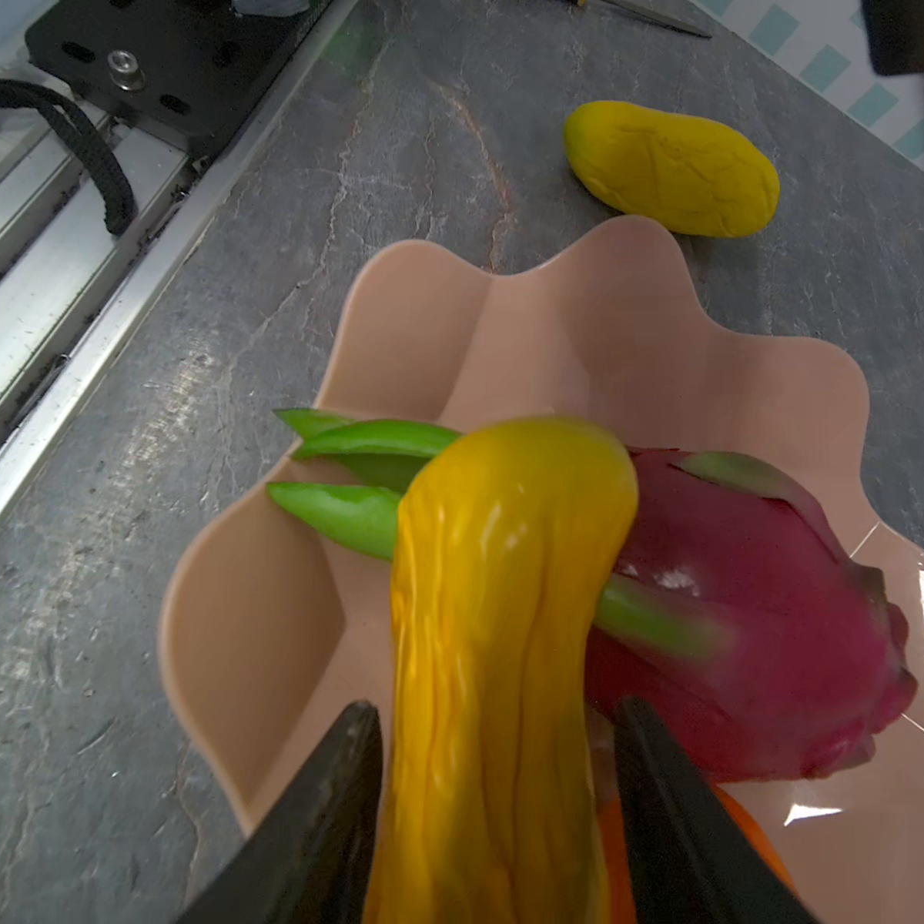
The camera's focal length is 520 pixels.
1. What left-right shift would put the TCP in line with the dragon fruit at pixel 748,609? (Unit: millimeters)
right by 61 millimetres
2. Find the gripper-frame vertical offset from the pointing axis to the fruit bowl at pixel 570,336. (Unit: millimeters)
up by 32 millimetres
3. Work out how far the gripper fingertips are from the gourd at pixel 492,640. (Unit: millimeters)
roughly 24 millimetres
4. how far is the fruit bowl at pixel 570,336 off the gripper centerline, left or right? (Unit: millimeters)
right by 30 millimetres
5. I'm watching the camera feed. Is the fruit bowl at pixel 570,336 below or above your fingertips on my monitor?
above
